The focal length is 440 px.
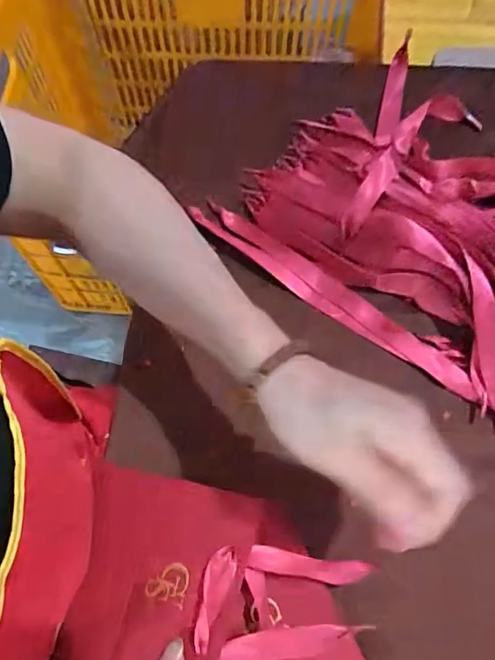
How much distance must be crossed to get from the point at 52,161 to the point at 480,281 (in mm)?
324

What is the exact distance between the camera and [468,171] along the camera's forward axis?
0.45 meters

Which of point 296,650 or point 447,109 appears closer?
point 296,650

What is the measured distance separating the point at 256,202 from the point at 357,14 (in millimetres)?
649

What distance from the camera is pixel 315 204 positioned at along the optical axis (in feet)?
1.38

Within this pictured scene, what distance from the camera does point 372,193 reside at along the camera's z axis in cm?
40.1

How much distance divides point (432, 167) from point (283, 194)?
13.8 centimetres

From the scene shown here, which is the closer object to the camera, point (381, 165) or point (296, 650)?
point (296, 650)

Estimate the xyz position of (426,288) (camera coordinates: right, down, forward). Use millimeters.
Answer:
(150, -26, 396)

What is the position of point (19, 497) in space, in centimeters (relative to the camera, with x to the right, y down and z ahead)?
(-10.3, 7.7, 17.9)

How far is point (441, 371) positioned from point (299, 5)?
0.82m

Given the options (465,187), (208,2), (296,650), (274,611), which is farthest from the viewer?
(208,2)

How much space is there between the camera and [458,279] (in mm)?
382

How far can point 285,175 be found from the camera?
0.43 m

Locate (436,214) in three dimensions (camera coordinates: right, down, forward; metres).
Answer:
(0.150, -0.084, 0.390)

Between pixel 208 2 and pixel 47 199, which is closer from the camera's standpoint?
pixel 47 199

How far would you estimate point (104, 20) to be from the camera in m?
0.96

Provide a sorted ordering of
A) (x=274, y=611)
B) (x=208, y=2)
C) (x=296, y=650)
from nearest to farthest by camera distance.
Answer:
(x=296, y=650) < (x=274, y=611) < (x=208, y=2)

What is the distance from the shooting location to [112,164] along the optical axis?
296mm

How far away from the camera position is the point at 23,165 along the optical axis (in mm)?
285

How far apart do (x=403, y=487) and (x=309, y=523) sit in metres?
0.14

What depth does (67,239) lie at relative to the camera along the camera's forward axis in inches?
11.67

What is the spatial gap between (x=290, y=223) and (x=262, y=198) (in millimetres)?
36
